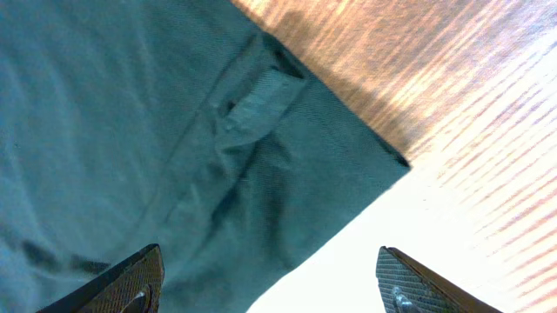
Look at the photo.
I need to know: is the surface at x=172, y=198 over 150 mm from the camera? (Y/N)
Y.
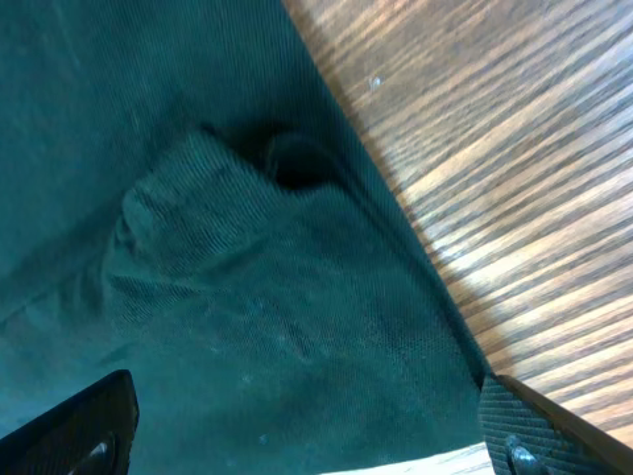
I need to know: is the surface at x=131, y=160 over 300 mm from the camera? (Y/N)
N.
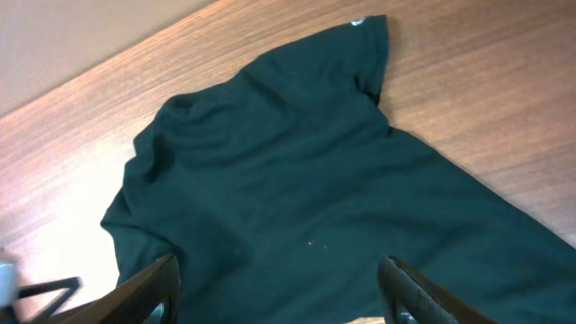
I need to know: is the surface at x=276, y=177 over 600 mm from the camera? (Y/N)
N.
